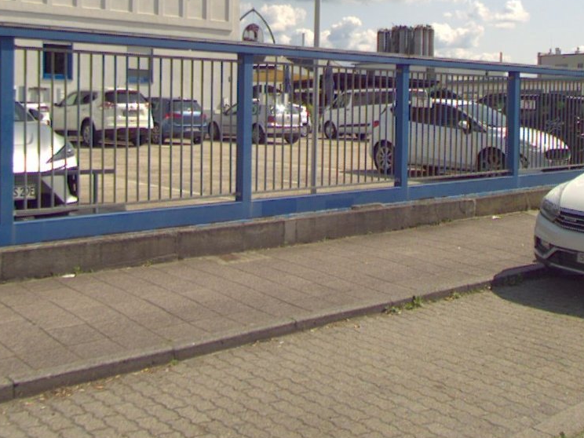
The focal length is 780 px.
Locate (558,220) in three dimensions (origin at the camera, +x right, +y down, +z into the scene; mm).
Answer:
(2323, 6, 6942)

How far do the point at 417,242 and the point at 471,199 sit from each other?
2.01 meters

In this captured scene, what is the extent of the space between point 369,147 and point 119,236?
3588 millimetres

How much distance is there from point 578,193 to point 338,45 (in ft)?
9.97

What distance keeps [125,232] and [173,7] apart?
22.8 meters

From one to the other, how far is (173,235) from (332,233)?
201 cm

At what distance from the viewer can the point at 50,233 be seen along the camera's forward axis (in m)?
6.54

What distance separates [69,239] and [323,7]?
443cm

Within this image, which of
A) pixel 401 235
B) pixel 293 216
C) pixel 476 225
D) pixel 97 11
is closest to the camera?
pixel 293 216

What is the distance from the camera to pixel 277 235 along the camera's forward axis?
25.7 ft

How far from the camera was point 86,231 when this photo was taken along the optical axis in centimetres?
673

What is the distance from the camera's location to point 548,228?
702cm

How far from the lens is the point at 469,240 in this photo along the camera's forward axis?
842 cm

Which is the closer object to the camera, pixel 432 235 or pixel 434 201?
pixel 432 235

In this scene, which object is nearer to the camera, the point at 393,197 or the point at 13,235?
the point at 13,235

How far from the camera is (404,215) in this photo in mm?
9142

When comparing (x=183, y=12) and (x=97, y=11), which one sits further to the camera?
(x=183, y=12)

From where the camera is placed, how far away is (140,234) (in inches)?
265

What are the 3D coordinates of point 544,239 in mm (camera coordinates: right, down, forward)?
(2316, 162, 7314)

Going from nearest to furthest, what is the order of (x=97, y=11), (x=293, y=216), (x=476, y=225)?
(x=293, y=216) → (x=476, y=225) → (x=97, y=11)

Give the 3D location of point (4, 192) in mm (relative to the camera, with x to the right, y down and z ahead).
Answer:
(-2334, -203, 6264)

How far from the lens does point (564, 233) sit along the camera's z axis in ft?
22.3

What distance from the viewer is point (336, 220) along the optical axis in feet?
27.5
